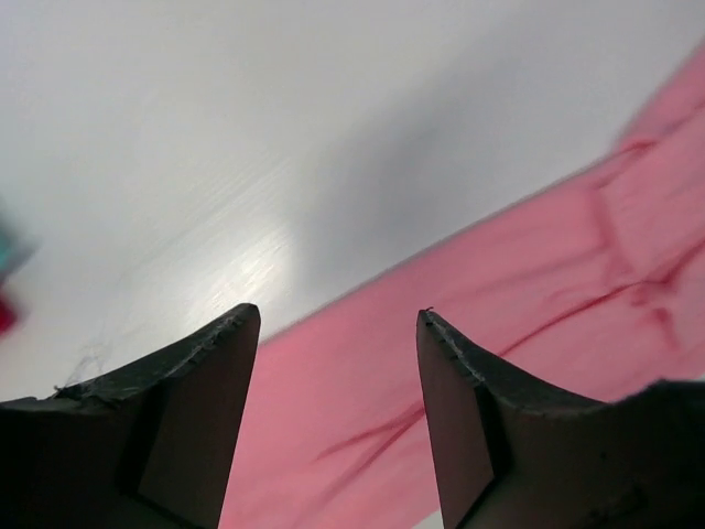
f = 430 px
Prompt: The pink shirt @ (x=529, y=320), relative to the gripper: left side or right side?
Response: right

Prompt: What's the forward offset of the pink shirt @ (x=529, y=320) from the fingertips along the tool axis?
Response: ~10.3 cm

